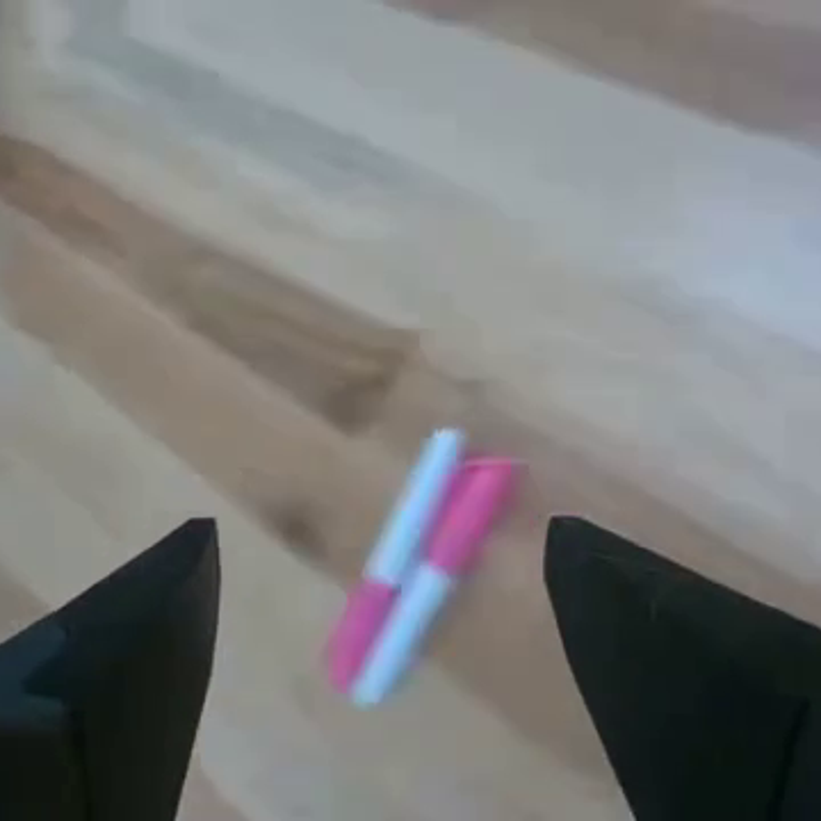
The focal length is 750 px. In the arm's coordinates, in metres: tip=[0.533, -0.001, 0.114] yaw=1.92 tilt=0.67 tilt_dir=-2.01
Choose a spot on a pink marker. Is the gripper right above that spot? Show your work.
Pink marker: pixel (480, 491)
Where the gripper would land: (552, 512)
Offset right in the picture ≈ -0.018 m
Offset up in the picture ≈ 0.007 m
Picture right, in the arm's axes = (cos(yaw), sin(yaw)) = (cos(1.92), sin(1.92)) = (-0.342, 0.940)
Picture up, in the arm's axes = (-sin(yaw), cos(yaw)) = (-0.940, -0.342)
Move = offset right * picture right + offset up * picture up = -0.018 * (-0.342, 0.940) + 0.007 * (-0.940, -0.342) = (0.000, -0.019) m
Goal = tip + move = (0.533, -0.001) + (0.000, -0.019) = (0.533, -0.020) m
Distance to move = sqrt(0.000^2 + (-0.019)^2) = 0.019 m
Lined up (within 0.02 m)? 0.019 < 0.02, so yes
